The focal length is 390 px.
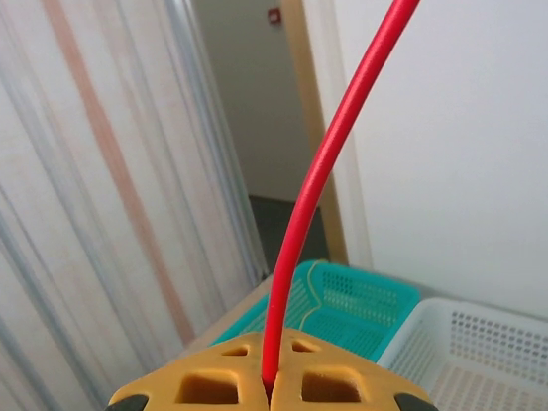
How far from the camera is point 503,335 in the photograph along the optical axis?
1.966 ft

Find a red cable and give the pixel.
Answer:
(302,210)

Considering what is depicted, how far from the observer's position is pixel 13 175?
629mm

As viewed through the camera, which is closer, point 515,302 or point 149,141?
point 515,302

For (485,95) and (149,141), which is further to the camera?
(149,141)

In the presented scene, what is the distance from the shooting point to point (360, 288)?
776 millimetres

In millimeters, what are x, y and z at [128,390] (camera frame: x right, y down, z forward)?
(-25, 31, 65)

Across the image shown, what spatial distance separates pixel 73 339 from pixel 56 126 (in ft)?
1.31

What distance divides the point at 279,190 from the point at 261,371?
3.26 m

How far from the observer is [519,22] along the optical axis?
511mm

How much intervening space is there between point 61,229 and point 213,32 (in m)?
2.65

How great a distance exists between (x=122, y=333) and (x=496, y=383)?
2.276 ft

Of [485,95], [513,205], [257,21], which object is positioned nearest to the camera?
[485,95]

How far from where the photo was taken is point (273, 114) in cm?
295.0

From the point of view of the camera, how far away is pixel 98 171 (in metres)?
0.73

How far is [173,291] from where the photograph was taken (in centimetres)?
88.8

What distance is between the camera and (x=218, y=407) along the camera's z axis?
61 mm

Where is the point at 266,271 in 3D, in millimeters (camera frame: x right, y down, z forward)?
(-22, 181, 1063)
